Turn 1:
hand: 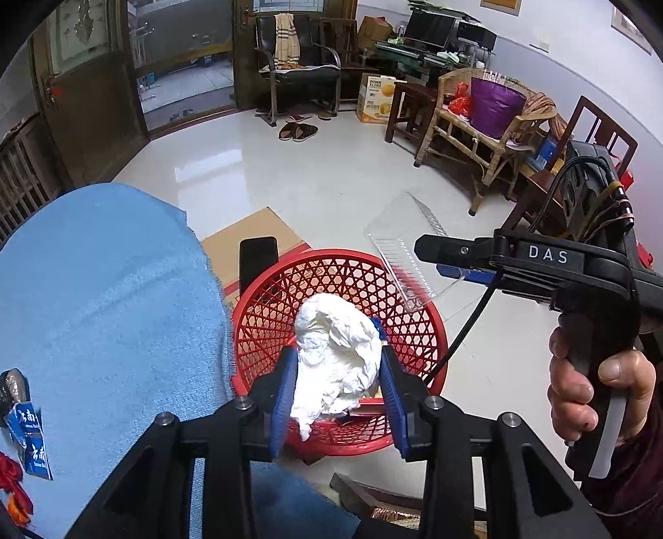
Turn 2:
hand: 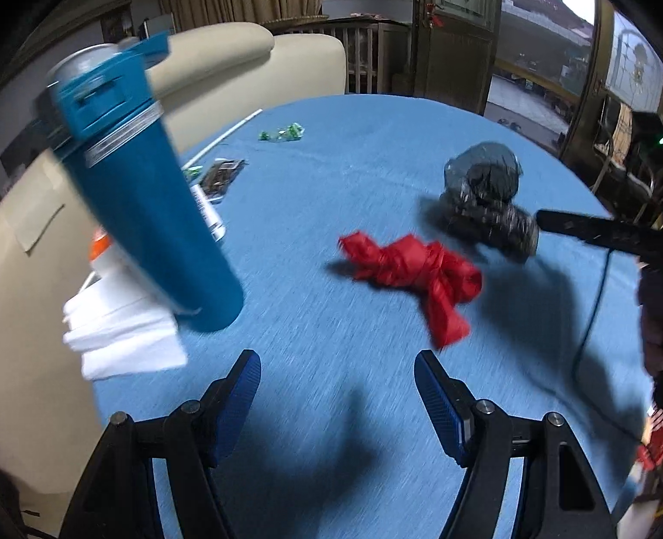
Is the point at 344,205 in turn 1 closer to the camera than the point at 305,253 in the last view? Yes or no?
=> no
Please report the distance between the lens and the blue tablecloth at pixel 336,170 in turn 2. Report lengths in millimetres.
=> 359 mm
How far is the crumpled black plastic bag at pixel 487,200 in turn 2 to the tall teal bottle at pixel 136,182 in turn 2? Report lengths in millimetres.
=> 277 mm
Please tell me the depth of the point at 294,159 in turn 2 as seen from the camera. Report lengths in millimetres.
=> 385 mm
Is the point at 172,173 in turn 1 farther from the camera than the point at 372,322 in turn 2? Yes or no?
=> yes
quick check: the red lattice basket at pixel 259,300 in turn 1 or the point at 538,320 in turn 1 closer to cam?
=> the red lattice basket at pixel 259,300 in turn 1
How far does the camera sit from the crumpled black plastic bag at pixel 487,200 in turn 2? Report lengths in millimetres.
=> 222 mm
